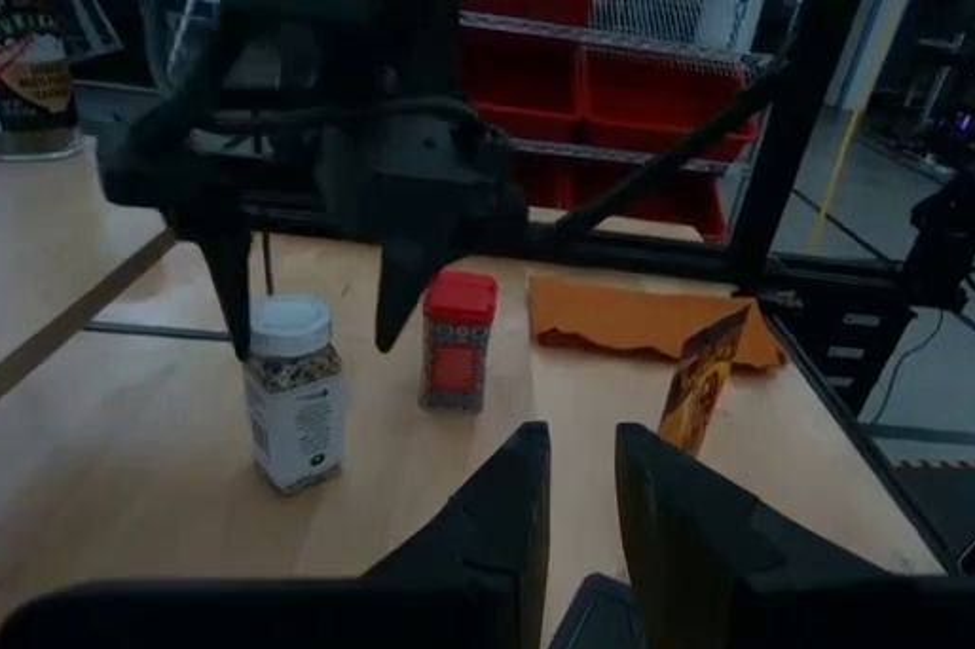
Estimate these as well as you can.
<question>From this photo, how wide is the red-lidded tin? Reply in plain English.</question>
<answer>I'd put it at 41 millimeters.</answer>
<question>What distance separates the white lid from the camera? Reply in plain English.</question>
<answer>Around 306 millimeters.</answer>
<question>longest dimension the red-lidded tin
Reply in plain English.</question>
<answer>96 millimeters or so.</answer>
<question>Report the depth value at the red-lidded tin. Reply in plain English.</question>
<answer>The red-lidded tin sits about 407 millimeters away.</answer>
